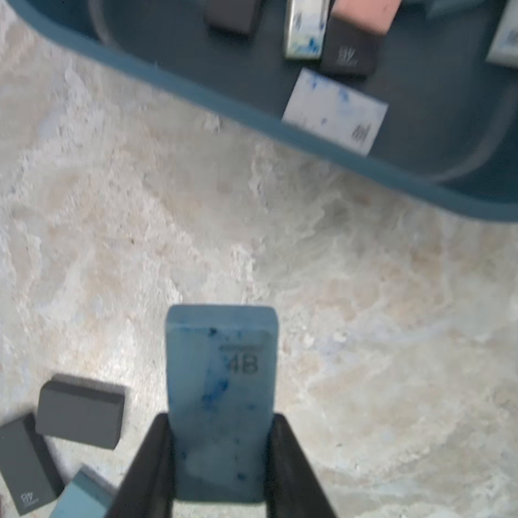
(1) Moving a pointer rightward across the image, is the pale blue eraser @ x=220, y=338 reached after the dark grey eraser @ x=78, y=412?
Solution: yes
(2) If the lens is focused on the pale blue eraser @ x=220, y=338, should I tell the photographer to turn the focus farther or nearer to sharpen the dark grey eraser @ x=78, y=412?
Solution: farther
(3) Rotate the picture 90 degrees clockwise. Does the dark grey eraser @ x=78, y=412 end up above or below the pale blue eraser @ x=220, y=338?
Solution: above
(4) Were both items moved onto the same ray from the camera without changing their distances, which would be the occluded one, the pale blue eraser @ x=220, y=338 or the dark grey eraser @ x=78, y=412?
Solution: the dark grey eraser
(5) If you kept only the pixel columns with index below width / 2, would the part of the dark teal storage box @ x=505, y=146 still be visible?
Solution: no
